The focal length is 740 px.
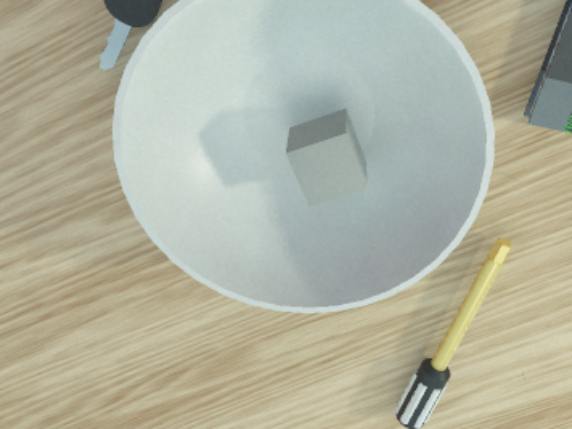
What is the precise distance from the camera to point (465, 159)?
303mm

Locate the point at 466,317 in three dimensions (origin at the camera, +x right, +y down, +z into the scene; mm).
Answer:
(91, 51, 365)

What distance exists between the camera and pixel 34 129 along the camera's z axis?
0.345 metres

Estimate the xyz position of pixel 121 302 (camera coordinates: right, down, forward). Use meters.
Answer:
(-0.085, 0.046, 0.390)

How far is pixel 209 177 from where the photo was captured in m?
0.336

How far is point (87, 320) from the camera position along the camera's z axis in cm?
39.7

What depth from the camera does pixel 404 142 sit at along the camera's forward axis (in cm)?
32.8

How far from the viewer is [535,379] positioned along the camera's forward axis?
40.0 cm

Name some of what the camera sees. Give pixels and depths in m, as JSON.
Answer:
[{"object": "screwdriver", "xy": [437, 367], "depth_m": 0.382}, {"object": "bowl", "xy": [277, 77], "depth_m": 0.321}, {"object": "cube", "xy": [326, 158], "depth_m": 0.308}, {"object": "key", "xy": [129, 8], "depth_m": 0.312}]

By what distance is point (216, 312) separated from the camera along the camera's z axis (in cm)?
39.0

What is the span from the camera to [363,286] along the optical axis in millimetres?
326
